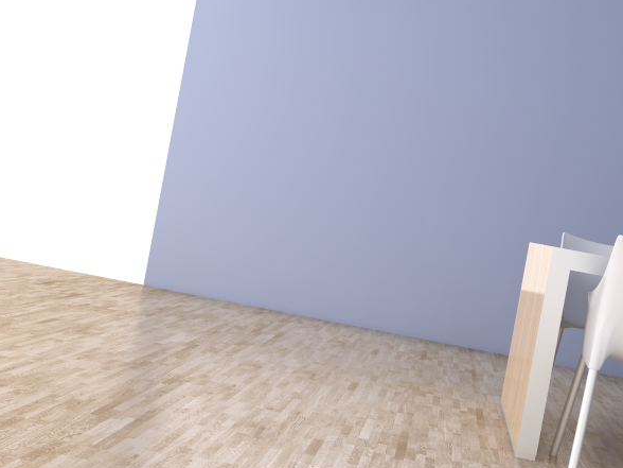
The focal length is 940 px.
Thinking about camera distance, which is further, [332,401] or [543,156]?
[543,156]

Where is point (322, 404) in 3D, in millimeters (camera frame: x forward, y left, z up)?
(3450, -42, -621)

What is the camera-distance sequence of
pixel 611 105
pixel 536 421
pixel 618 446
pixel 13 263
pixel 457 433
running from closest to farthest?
pixel 536 421 → pixel 457 433 → pixel 618 446 → pixel 611 105 → pixel 13 263

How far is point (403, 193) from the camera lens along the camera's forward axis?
19.3ft

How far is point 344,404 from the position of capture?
3515 millimetres

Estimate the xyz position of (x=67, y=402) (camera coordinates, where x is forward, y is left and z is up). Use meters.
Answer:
(2.88, 0.72, -0.50)

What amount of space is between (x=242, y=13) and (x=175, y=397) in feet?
11.3

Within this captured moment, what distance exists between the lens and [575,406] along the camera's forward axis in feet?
14.2

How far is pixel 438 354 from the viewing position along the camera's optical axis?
208 inches

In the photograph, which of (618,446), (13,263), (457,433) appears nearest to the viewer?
(457,433)

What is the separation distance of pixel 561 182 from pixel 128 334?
2.90 meters

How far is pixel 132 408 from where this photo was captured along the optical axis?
2947 mm

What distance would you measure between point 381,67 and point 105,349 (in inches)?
113

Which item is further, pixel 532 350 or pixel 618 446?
pixel 618 446

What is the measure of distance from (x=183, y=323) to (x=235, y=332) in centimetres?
27

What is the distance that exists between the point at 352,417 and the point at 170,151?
10.5 feet

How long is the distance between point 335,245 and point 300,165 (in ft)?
1.83

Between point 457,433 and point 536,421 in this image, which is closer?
point 536,421

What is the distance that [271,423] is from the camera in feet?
9.97

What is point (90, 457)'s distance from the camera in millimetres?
2386

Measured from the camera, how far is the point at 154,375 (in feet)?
11.4

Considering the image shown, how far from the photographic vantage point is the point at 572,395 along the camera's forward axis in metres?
3.22

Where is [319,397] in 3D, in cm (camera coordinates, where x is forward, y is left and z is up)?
(357, -3, -61)
